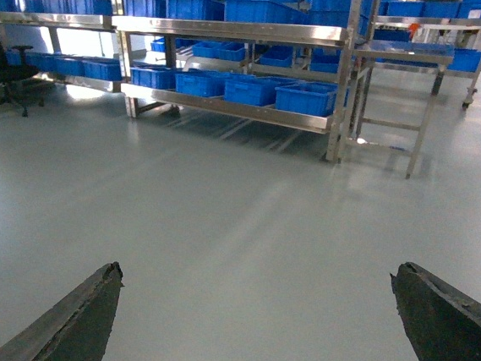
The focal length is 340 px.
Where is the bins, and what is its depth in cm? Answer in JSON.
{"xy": [308, 97], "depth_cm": 222.0}
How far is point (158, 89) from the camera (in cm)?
280.1
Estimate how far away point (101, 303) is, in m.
0.09
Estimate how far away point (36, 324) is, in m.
0.07
